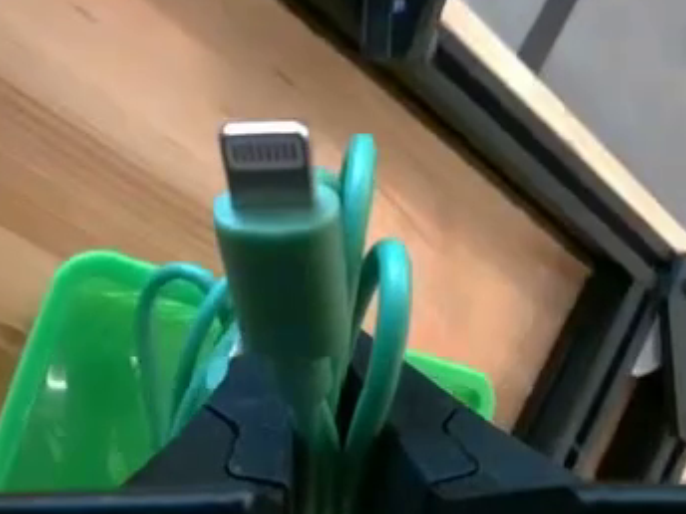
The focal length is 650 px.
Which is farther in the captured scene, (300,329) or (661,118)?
(661,118)

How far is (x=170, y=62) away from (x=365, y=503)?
13.5cm

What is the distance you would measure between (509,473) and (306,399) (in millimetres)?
24

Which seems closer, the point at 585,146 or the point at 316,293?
the point at 316,293

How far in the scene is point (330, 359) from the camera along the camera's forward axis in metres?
0.075

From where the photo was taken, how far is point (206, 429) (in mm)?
68

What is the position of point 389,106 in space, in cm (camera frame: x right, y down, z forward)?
(1.5, -4.9, 21.2)

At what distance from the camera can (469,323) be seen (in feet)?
0.793

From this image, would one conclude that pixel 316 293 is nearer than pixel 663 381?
Yes

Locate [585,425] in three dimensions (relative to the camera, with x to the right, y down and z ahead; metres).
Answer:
(0.088, 0.062, 0.253)

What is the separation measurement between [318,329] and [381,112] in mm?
151

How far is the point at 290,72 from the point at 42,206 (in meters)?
0.082

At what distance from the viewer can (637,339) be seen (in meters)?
0.258

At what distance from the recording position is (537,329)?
259mm

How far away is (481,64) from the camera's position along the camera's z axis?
205 millimetres

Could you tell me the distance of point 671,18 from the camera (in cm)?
159.8

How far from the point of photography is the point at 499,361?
25.2cm

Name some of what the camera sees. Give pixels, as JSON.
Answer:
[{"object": "green cable", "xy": [278, 267]}]
